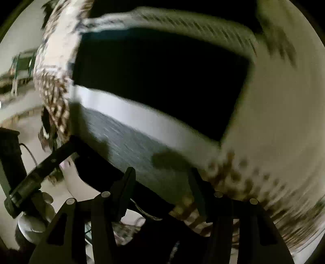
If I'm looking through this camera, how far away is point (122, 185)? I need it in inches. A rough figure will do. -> 3
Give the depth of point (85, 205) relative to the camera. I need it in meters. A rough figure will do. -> 0.07
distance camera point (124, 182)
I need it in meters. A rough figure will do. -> 0.09
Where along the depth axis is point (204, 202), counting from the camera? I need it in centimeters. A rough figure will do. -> 7
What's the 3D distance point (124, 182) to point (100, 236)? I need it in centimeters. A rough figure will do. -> 5
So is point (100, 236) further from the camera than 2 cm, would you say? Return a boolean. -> True
